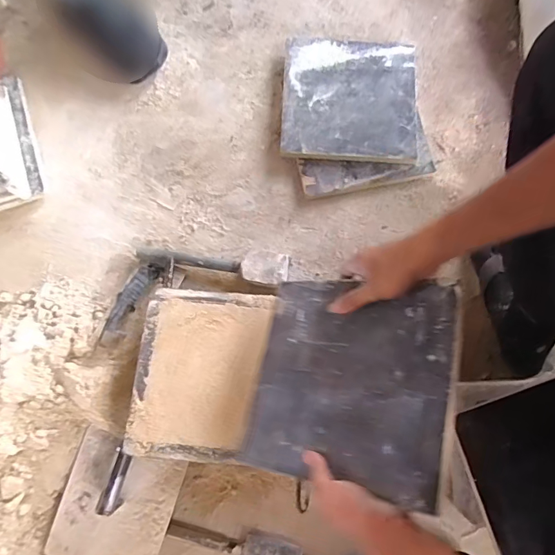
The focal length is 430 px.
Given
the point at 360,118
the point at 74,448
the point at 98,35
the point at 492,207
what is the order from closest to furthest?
1. the point at 492,207
2. the point at 74,448
3. the point at 360,118
4. the point at 98,35

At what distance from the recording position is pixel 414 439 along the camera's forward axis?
1.319 feet

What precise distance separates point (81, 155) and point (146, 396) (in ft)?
1.554

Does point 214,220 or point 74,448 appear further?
point 214,220

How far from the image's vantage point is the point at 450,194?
0.784 meters

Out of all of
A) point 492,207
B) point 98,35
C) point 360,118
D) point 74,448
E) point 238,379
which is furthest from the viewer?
point 98,35

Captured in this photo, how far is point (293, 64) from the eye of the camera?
0.828 metres

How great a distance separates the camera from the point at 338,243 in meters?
0.770

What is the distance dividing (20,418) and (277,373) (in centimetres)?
43.5

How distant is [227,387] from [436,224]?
0.364 m

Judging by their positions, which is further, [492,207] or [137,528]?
[137,528]

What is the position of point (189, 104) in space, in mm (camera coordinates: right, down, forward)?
(-155, -318, 852)

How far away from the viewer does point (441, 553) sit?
0.338m

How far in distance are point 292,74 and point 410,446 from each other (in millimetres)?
692

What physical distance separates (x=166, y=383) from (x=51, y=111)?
0.572 meters

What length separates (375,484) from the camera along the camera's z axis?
407mm

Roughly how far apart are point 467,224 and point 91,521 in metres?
0.689

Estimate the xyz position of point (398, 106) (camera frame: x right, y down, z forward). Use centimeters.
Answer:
(22.9, -31.5, 79.9)

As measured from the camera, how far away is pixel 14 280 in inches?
31.71

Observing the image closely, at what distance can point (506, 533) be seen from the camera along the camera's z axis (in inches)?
18.85

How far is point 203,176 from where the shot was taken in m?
0.825

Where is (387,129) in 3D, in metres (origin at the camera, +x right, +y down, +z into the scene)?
(0.206, -0.268, 0.789)

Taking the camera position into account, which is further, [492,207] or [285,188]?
[285,188]
